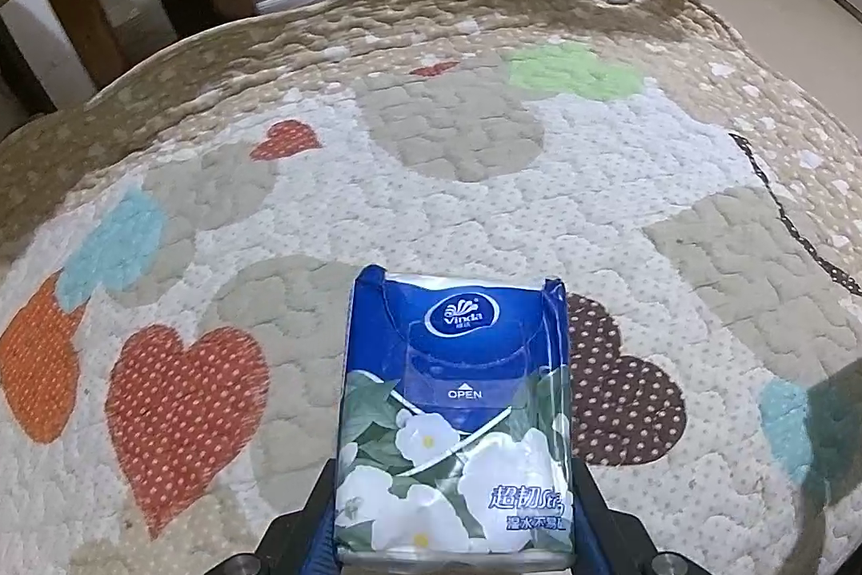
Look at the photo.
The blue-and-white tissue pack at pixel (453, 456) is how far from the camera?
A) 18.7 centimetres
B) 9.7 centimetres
B)
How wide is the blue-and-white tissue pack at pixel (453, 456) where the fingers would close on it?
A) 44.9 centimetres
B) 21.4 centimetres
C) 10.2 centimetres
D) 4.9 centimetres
D)
